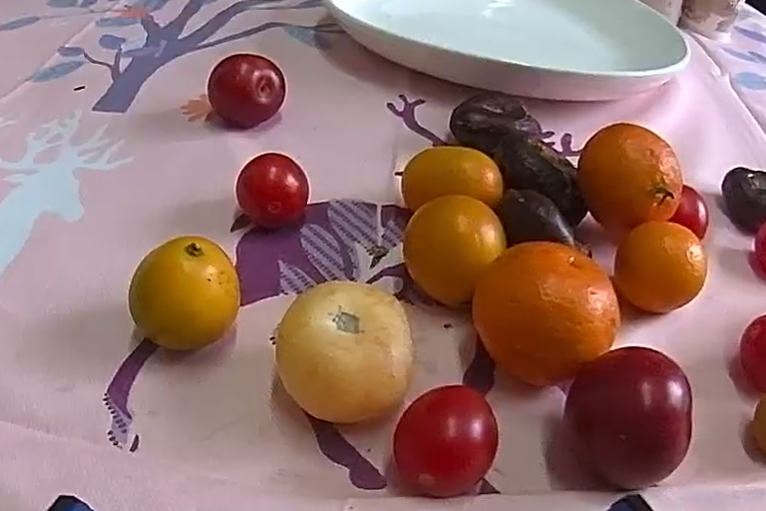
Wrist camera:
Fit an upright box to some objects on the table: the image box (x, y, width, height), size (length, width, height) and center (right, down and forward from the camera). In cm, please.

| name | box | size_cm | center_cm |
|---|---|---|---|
| red tomato | [392, 385, 107, 113] | [2.8, 2.4, 2.2] | [1.7, 5.2, 16.1] |
| pale yellow round fruit | [274, 281, 139, 143] | [3.7, 3.4, 2.7] | [-1.1, 3.2, 17.6] |
| pale yellow round fruit | [128, 237, 112, 114] | [3.5, 2.3, 3.2] | [-6.3, 1.5, 18.8] |

